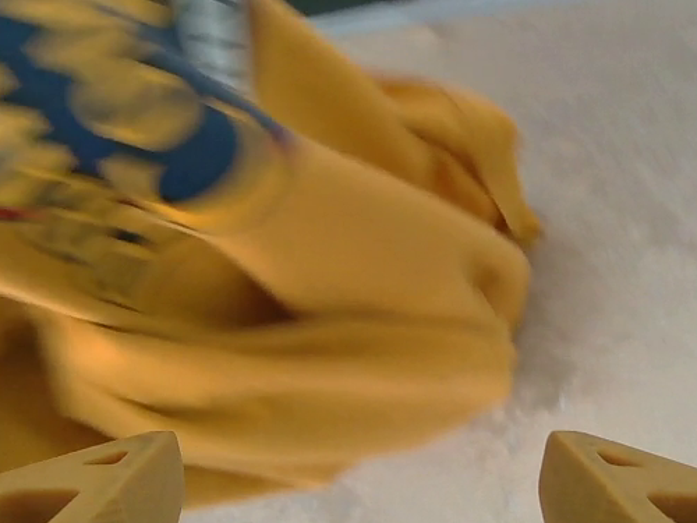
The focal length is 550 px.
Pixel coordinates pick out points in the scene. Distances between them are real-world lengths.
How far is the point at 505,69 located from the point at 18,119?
0.49 m

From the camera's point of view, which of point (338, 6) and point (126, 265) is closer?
point (126, 265)

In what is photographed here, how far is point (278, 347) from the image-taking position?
0.18 metres

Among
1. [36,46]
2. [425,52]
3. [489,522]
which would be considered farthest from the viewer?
[425,52]

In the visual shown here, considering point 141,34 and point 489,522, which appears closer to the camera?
point 141,34

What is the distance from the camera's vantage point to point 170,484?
91 millimetres

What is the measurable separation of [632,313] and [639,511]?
1.129 ft

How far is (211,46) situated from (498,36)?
47.6 cm

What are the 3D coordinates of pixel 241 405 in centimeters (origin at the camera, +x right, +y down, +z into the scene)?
(-3.4, 4.6, 17.6)

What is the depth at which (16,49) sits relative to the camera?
0.11m

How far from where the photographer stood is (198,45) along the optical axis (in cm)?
14.7

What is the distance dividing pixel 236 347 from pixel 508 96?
43.0cm

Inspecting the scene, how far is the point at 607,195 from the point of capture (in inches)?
16.31

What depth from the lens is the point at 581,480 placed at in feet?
0.26

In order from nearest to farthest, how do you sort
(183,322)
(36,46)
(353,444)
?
(36,46), (183,322), (353,444)

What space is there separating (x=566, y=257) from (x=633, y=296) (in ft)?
0.19

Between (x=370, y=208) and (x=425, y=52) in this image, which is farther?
(x=425, y=52)

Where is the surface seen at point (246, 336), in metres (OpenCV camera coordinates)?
(-0.032, 0.023, 0.171)

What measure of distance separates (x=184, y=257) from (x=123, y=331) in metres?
0.03

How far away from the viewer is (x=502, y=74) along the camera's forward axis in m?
0.53

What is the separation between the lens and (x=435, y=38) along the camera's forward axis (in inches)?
23.98

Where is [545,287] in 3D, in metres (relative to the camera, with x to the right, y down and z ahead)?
(0.150, 0.020, 0.414)

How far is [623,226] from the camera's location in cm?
39.7
